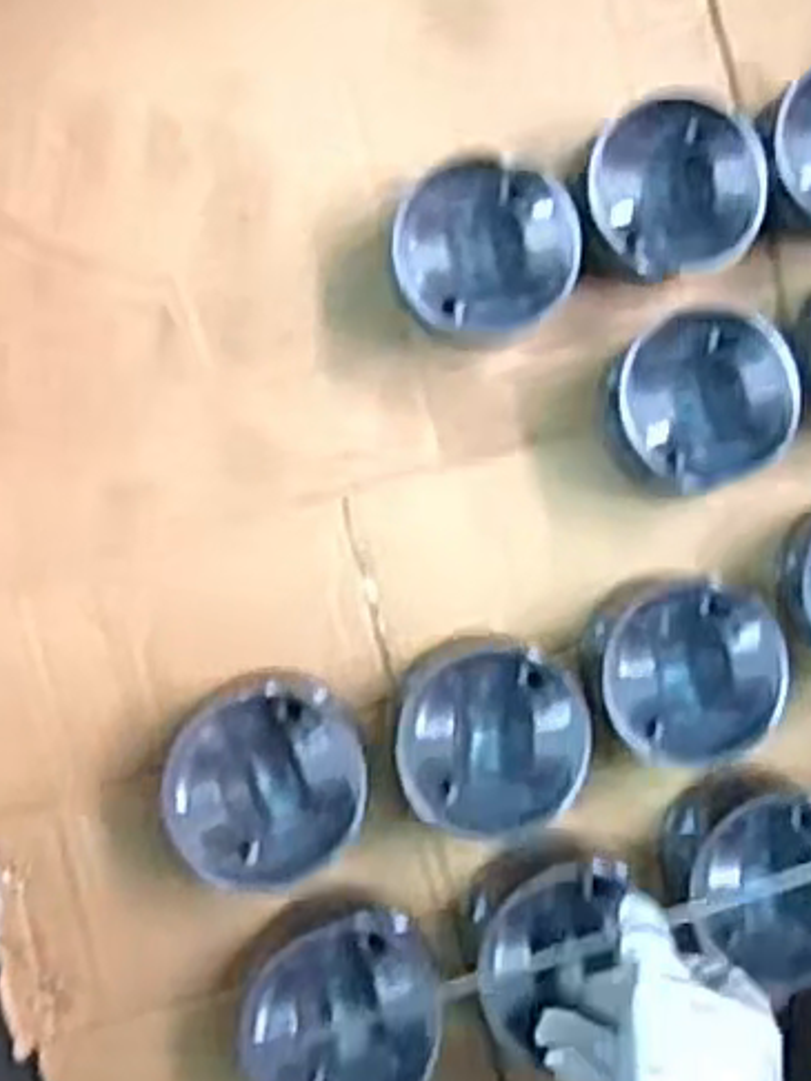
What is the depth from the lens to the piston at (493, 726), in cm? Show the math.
Edges: (490, 636), (489, 841)
Actual size parallel to the image plane ≈ 9.9 cm
Size in the image = √((490 - 489)² + (841 - 636)²) = 205 px
Focal length ≈ 1360 px
Depth = focal length · actual size / size in the image = 1360 · 9.9 / 205 = 65.7 cm
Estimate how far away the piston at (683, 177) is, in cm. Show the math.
Edges: (575, 186), (768, 186)
Actual size parallel to the image plane ≈ 9.9 cm
Size in the image = 768 - 575 = 193 px
Depth = focal length · actual size / size in the image = 1360 · 9.9 / 193 = 69.8 cm
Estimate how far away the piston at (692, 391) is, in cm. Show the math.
Edges: (606, 399), (802, 399)
Actual size parallel to the image plane ≈ 9.9 cm
Size in the image = 802 - 606 = 196 px
Depth = focal length · actual size / size in the image = 1360 · 9.9 / 196 = 68.7 cm
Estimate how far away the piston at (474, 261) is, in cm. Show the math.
Edges: (389, 250), (582, 250)
Actual size parallel to the image plane ≈ 9.6 cm
Size in the image = 582 - 389 = 193 px
Depth = focal length · actual size / size in the image = 1360 · 9.6 / 193 = 67.6 cm
